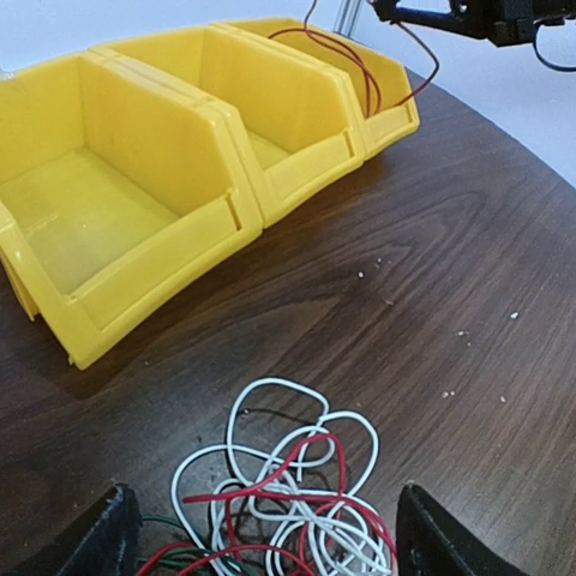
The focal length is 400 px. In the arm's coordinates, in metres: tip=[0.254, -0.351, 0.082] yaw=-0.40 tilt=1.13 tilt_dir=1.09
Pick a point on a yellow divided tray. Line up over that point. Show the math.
Yellow divided tray: pixel (102, 179)
Where the gripper would land: (236, 536)
Offset right in the picture ≈ -0.106 m
Offset up in the picture ≈ 0.206 m
Picture right, in the arm's axes = (cos(yaw), sin(yaw)) = (cos(-0.40), sin(-0.40)) = (0.921, -0.389)
Picture up, in the arm's axes = (-sin(yaw), cos(yaw)) = (0.389, 0.921)
Move = offset right × picture right + offset up × picture up = -0.106 × (0.921, -0.389) + 0.206 × (0.389, 0.921) = (-0.017, 0.231) m
Goal = tip + move = (0.254, -0.351) + (-0.017, 0.231) = (0.237, -0.120) m
Length of the move = √((-0.017)² + 0.231²) = 0.232 m
Lined up before the move (within 0.02 m)? 0.232 ≥ 0.02, so no
